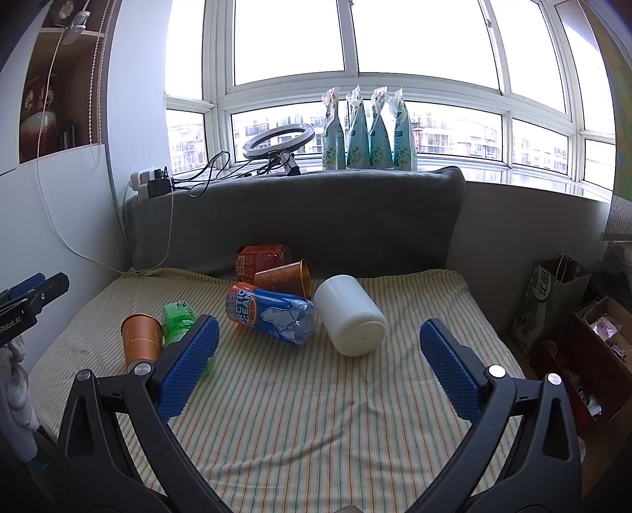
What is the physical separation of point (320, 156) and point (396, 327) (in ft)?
3.195

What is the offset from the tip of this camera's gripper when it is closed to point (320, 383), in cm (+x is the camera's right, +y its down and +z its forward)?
(0.2, 11.8, 12.3)

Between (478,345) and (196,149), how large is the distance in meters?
1.308

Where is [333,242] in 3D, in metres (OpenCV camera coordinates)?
(0.033, -0.017, 0.484)

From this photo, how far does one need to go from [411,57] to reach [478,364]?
1.402 metres

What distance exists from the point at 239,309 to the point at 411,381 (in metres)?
0.245

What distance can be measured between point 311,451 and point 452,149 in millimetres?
1371

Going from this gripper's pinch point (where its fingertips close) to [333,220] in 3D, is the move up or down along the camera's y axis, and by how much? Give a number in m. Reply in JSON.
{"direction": "up", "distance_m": 0.094}

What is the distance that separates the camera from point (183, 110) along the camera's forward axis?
85.2 cm

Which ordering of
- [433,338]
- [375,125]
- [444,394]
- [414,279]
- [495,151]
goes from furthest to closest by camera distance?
[495,151] → [375,125] → [414,279] → [444,394] → [433,338]

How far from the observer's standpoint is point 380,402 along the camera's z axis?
0.713 feet

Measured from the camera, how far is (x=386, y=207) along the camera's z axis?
0.448 metres

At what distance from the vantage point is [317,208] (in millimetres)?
462

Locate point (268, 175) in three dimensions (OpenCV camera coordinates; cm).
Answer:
(-10.2, -15.8, 48.6)

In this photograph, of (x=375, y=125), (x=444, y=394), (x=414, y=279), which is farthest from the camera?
(x=375, y=125)

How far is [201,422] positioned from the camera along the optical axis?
19.6 centimetres

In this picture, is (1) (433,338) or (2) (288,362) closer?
(1) (433,338)

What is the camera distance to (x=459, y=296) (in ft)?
1.174

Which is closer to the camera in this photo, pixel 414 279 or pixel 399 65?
pixel 414 279

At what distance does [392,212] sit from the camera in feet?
1.478

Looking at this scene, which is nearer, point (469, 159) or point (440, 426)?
point (440, 426)

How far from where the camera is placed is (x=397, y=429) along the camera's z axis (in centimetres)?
18.3

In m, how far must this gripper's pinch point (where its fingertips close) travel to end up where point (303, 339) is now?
0.195

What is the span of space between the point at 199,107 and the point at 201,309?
1.035m

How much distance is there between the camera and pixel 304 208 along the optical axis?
0.465 m

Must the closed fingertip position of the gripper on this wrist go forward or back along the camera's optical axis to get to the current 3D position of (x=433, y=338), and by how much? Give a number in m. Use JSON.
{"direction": "back", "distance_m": 0.037}

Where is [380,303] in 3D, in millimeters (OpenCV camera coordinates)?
(101, 85, 374)
